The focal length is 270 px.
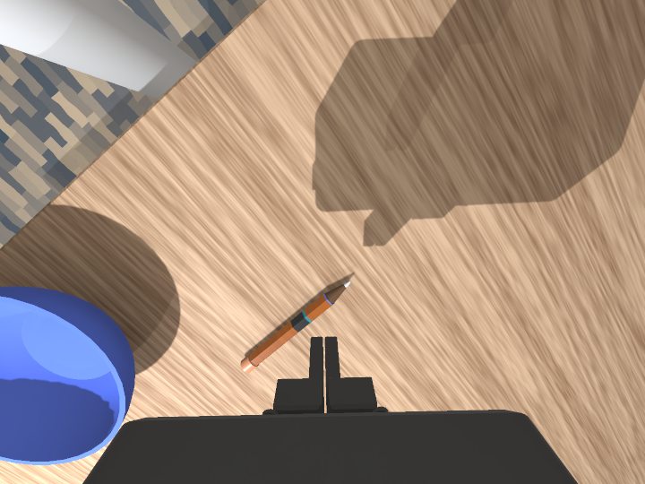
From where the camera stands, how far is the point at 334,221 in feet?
0.563

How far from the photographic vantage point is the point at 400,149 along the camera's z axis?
0.159 meters

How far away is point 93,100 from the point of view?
2.896 feet

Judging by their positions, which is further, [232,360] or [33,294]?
[232,360]

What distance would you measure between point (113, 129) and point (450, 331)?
1.147m

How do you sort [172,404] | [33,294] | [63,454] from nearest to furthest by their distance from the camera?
[33,294] → [63,454] → [172,404]

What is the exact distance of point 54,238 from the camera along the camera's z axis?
0.169 m

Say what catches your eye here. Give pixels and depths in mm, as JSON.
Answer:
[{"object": "bowl", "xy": [59, 376], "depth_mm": 194}, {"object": "pencil", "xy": [292, 328], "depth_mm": 183}]

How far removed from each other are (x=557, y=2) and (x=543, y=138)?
0.215 ft

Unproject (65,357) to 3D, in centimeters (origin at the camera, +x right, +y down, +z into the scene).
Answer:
(-17.8, 8.0, 19.1)

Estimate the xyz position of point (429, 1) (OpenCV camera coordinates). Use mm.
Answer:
(54, -121, 138)

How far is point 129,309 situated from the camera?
18.5cm

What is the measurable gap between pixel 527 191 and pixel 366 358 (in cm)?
15.5

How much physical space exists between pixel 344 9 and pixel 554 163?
0.149m

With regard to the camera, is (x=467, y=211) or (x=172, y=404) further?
(x=172, y=404)

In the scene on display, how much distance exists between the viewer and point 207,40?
33.20 inches

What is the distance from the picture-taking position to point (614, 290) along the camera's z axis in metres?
0.195

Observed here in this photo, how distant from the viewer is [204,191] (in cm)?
16.3
